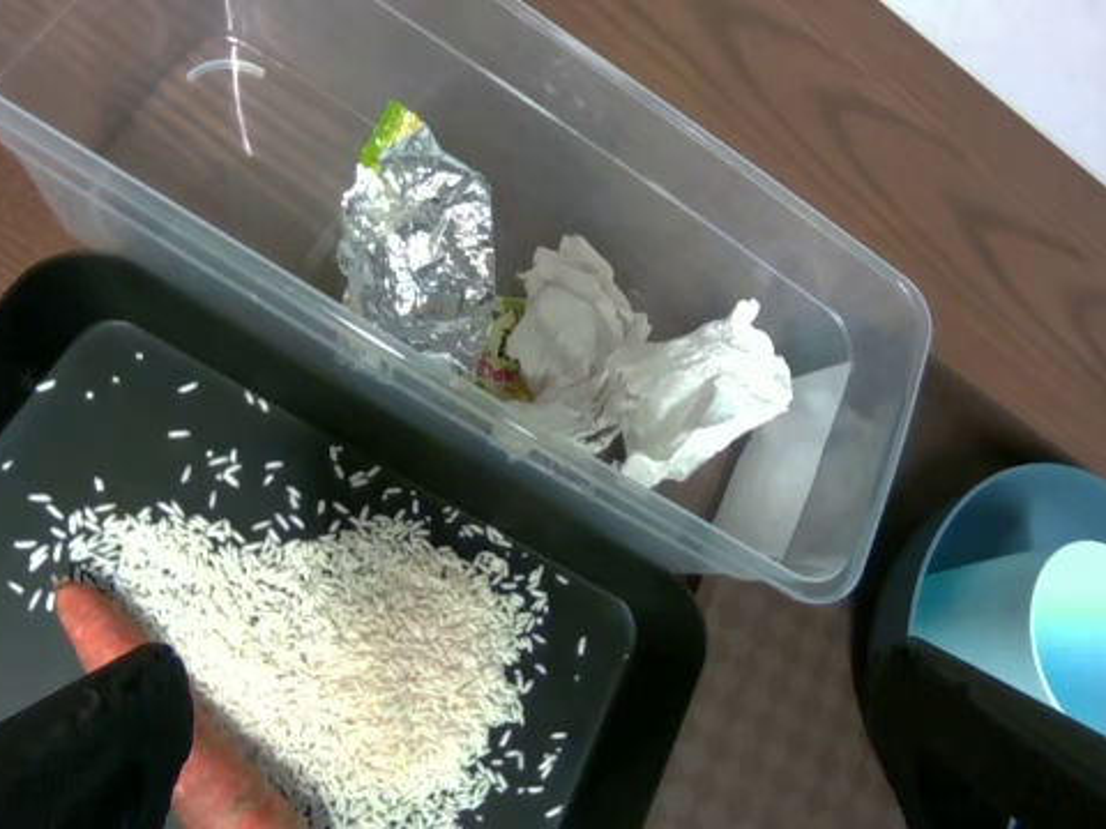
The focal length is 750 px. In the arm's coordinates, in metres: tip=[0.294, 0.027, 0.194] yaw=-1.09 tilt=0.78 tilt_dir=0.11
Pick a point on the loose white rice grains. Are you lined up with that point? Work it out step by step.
Loose white rice grains: at (358, 645)
Where the gripper would land if lowered vertically: (338, 635)
Offset right in the picture ≈ 0.008 m
Offset up in the picture ≈ -0.003 m
Picture right, in the arm's axes = (cos(yaw), sin(yaw)) = (cos(-1.09), sin(-1.09)) = (0.462, -0.887)
Picture up, in the arm's axes = (-sin(yaw), cos(yaw)) = (0.887, 0.462)
Move = offset right × picture right + offset up × picture up = 0.008 × (0.462, -0.887) + (-0.003) × (0.887, 0.462) = (0.001, -0.008) m
Goal = tip + move = (0.294, 0.027) + (0.001, -0.008) = (0.295, 0.019) m
Length of the move = √(0.001² + (-0.008)²) = 0.008 m
Lined up (within 0.02 m)? 0.008 < 0.02, so yes
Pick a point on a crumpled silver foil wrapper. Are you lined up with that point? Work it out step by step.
Crumpled silver foil wrapper: at (415, 242)
Where the gripper would land if lowered vertically: (338, 635)
Offset right in the picture ≈ 0.015 m
Offset up in the picture ≈ 0.146 m
Picture right, in the arm's axes = (cos(yaw), sin(yaw)) = (cos(-1.09), sin(-1.09)) = (0.462, -0.887)
Picture up, in the arm's axes = (-sin(yaw), cos(yaw)) = (0.887, 0.462)
Move = offset right × picture right + offset up × picture up = 0.015 × (0.462, -0.887) + 0.146 × (0.887, 0.462) = (0.136, 0.054) m
Goal = tip + move = (0.294, 0.027) + (0.136, 0.054) = (0.430, 0.081) m
Length of the move = √(0.136² + 0.054²) = 0.146 m
Lined up (within 0.02 m)? 0.146 ≥ 0.02, so no
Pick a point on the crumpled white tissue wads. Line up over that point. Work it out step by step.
Crumpled white tissue wads: at (657, 367)
Where the gripper would land if lowered vertically: (338, 635)
Offset right in the picture ≈ 0.105 m
Offset up in the picture ≈ 0.100 m
Picture right, in the arm's axes = (cos(yaw), sin(yaw)) = (cos(-1.09), sin(-1.09)) = (0.462, -0.887)
Picture up, in the arm's axes = (-sin(yaw), cos(yaw)) = (0.887, 0.462)
Move = offset right × picture right + offset up × picture up = 0.105 × (0.462, -0.887) + 0.100 × (0.887, 0.462) = (0.137, -0.047) m
Goal = tip + move = (0.294, 0.027) + (0.137, -0.047) = (0.431, -0.020) m
Length of the move = √(0.137² + (-0.047)²) = 0.145 m
Lined up to begin with (within 0.02 m)? 0.145 ≥ 0.02, so no
